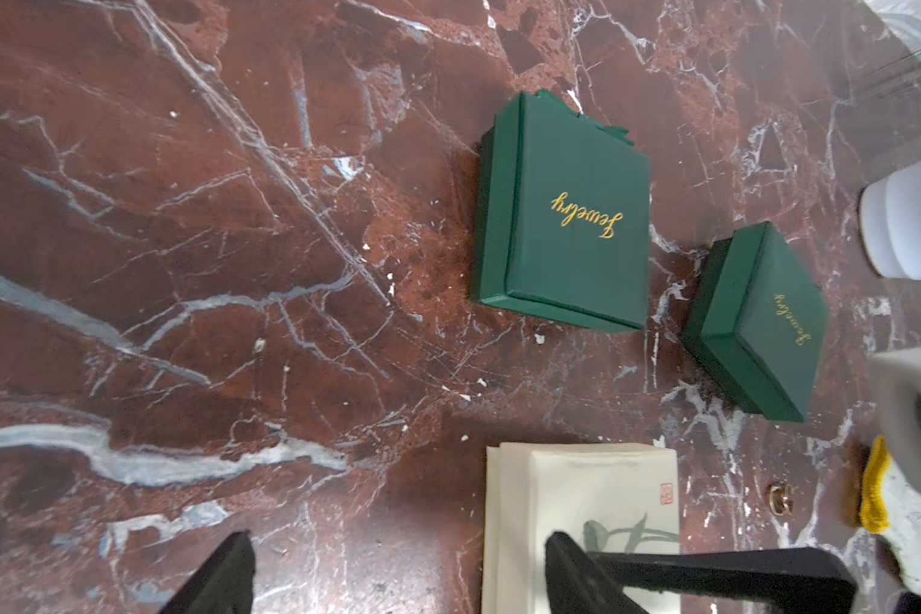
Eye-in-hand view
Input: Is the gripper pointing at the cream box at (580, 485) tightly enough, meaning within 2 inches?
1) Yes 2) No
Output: 2
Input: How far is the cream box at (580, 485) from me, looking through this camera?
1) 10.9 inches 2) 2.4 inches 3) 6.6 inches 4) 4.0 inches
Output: 3
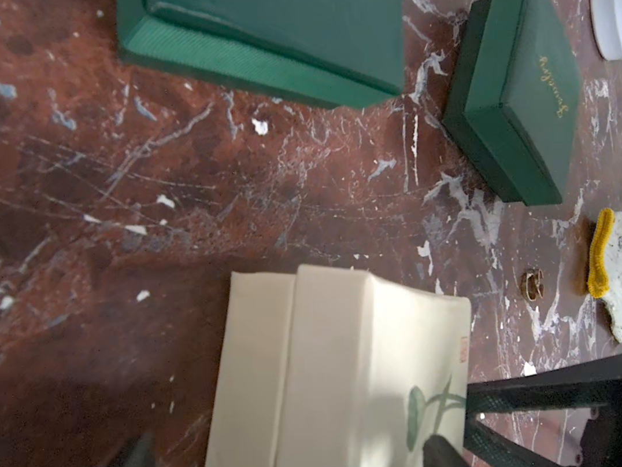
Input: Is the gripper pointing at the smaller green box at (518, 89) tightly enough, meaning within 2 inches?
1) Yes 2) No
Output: 2
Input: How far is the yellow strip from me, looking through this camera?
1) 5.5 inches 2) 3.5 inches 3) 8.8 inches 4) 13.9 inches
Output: 4
